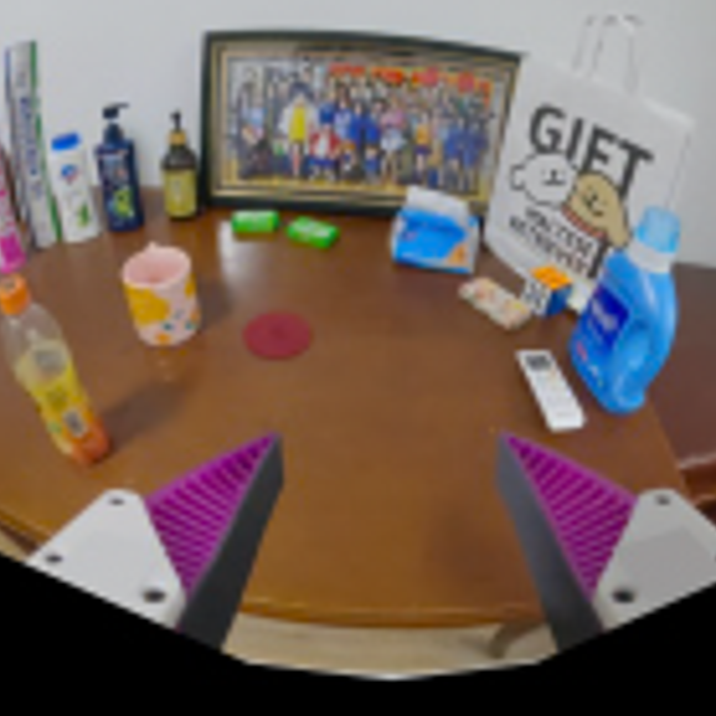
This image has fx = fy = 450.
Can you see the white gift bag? Yes.
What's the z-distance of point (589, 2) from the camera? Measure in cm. 59.7
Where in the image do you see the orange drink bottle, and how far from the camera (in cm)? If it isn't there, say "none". (48, 373), 32.9cm
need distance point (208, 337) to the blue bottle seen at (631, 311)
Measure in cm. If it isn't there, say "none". 52.9
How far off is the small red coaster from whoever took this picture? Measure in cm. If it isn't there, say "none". 59.0
